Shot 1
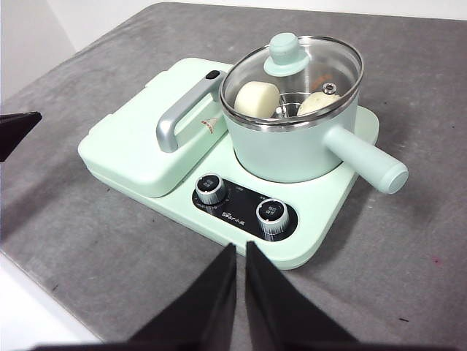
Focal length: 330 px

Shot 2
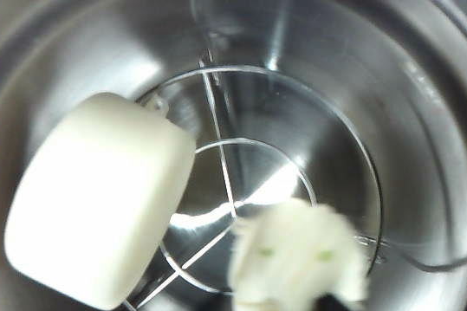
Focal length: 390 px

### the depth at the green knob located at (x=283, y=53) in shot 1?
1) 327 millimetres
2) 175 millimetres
1)

